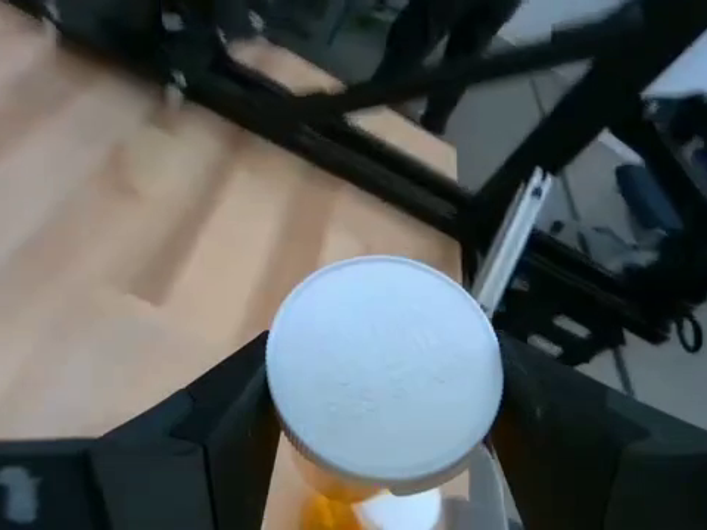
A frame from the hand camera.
Query: How far off is the spot at pixel (489,468) from whoever took this picture (cm)? Reply in plain English.
Result: That's 32.9 centimeters.
Query: Judging from the image, how far is the spot at pixel (514,488) from the spot at pixel (282,508) (cm)? Reply in plain English.
Result: I'd say 19.8 centimeters.
Query: What depth would a depth sensor at the camera report for the spot at pixel (514,488) (cm)? Reply in plain English.
Result: About 8.7 centimeters from the camera.
Query: Tell me the distance between the camera and the spot at pixel (148,264). (Unit: cm) Reply in plain English.
Result: Its depth is about 30.5 centimeters.
Query: For this image, determine the depth of the spot at pixel (13,109). (Unit: cm) Reply in plain English.
Result: Maybe 32.7 centimeters.
Query: The spot at pixel (282,508) is how far from the camera (cm)? Reply in plain English.
Result: Roughly 25.1 centimeters from the viewpoint.
